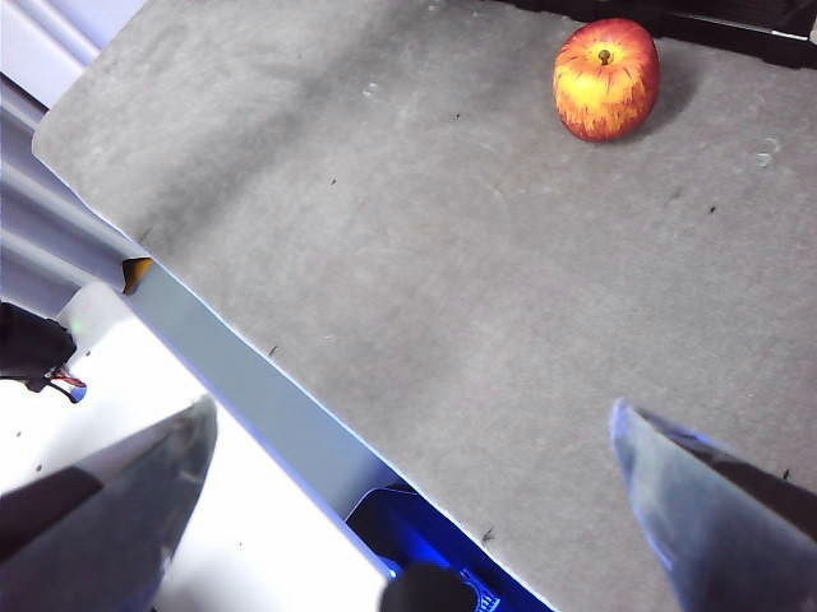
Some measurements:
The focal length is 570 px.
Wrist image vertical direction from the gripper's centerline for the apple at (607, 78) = up
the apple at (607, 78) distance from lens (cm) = 36
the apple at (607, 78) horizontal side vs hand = right
